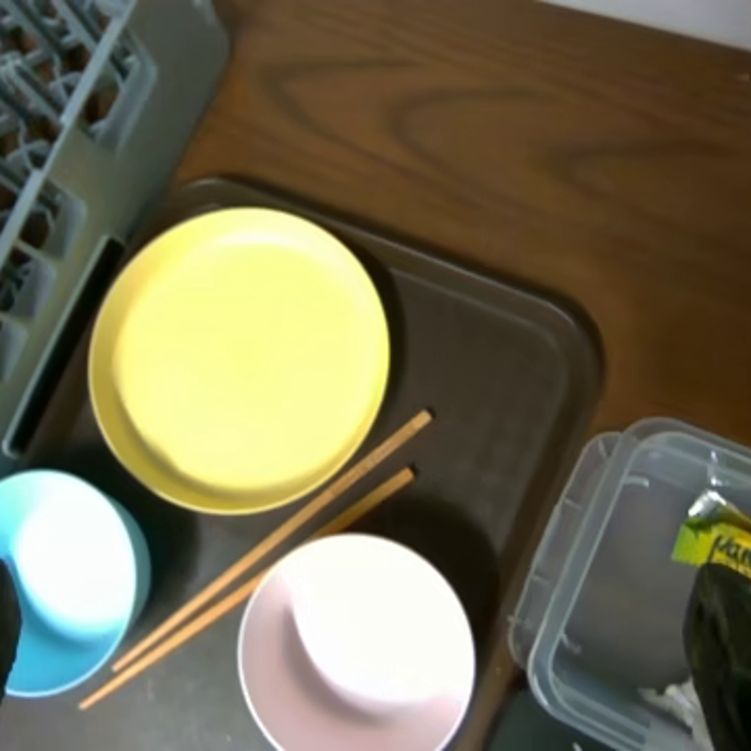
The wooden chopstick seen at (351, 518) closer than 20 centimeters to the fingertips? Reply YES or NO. NO
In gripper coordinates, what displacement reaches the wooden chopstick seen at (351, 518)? right by 0.4 centimeters, down by 17.2 centimeters and forward by 25.4 centimeters
